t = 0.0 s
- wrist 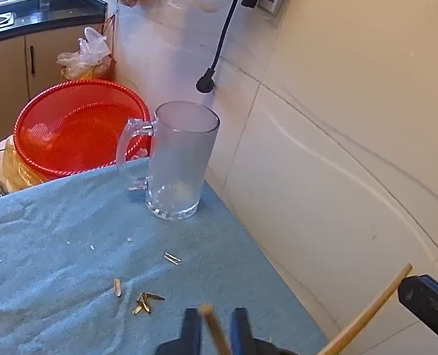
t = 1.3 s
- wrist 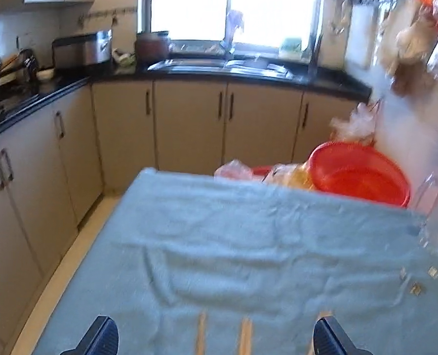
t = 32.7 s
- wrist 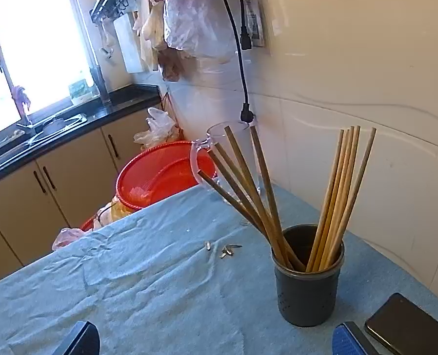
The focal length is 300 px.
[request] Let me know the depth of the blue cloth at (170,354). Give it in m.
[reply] 0.319
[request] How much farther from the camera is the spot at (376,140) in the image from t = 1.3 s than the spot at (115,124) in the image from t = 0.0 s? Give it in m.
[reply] 0.462
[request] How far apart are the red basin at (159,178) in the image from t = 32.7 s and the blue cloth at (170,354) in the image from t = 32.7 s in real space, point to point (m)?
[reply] 0.803
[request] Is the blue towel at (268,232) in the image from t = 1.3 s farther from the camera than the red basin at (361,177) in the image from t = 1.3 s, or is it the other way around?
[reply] red basin
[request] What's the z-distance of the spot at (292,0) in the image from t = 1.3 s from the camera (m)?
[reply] 1.712
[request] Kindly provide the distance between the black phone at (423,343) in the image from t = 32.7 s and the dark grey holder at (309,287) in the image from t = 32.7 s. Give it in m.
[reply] 0.166
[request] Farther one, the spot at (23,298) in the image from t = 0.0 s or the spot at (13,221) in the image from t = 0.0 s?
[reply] spot at (13,221) in the image from t = 0.0 s
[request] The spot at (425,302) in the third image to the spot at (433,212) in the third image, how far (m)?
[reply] 0.175
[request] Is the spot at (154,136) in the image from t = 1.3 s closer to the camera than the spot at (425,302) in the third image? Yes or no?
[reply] No
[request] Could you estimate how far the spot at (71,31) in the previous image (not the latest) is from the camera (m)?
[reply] 1.821
